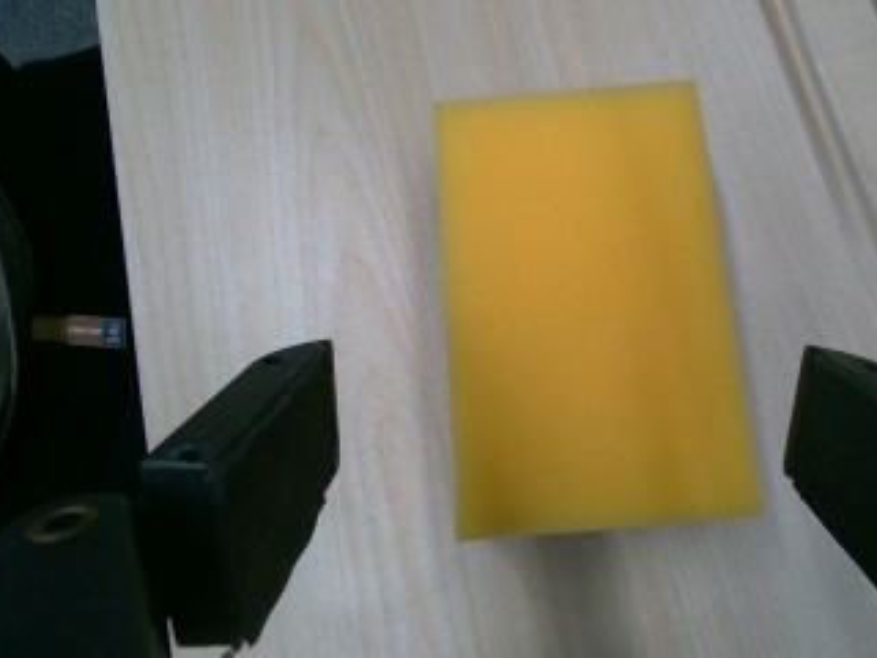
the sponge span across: 0.067 metres
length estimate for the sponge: 0.107 metres
